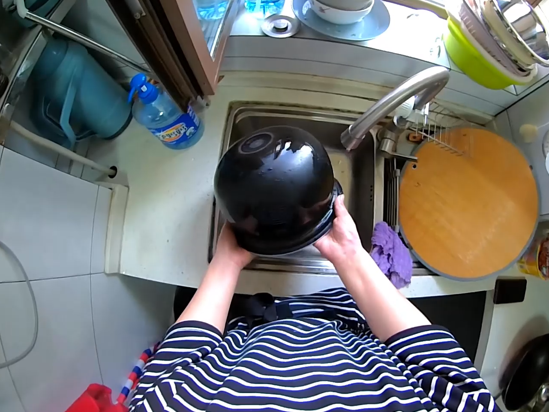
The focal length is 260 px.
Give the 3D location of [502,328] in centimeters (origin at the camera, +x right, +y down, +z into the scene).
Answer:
(69.9, 40.0, 52.4)

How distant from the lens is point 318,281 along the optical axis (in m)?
0.566

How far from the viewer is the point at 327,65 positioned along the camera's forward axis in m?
0.568

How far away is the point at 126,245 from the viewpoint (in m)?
0.609

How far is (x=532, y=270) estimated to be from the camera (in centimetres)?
47.4

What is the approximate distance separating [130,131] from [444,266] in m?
0.927

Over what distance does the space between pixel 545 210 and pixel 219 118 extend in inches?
34.53

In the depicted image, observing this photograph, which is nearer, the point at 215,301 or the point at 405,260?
the point at 215,301

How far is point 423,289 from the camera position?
0.562 meters

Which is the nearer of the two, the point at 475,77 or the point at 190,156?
the point at 475,77

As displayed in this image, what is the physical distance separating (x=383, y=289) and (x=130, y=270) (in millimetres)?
584

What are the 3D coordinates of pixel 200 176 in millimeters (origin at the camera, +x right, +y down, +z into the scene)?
(-186, -73, 637)

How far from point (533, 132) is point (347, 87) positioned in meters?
0.531

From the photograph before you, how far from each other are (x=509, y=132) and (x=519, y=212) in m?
0.255

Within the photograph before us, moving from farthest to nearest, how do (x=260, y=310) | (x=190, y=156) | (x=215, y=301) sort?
(x=190, y=156) > (x=260, y=310) > (x=215, y=301)

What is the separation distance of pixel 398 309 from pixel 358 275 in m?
0.082

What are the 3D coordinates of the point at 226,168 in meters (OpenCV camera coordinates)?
(-0.084, -0.065, 0.453)

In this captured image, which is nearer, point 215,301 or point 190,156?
point 215,301

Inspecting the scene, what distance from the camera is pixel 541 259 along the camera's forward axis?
1.386 ft

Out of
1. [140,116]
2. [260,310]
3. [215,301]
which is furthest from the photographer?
[140,116]

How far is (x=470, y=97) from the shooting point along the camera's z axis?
1.821ft

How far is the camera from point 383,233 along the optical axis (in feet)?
1.983

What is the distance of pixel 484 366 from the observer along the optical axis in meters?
0.510
